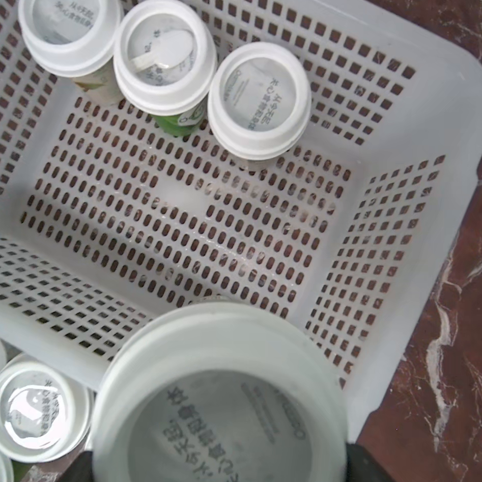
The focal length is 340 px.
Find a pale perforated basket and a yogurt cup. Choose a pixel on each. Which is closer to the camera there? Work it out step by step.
Pale perforated basket: pixel (64, 221), depth ≈ 31.4 cm
Yogurt cup: pixel (71, 13), depth ≈ 24.2 cm
Comparison: 24.2 < 31.4
Answer: yogurt cup
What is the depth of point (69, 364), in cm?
20.3
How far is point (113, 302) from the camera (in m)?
0.285
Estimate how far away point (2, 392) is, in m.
0.236
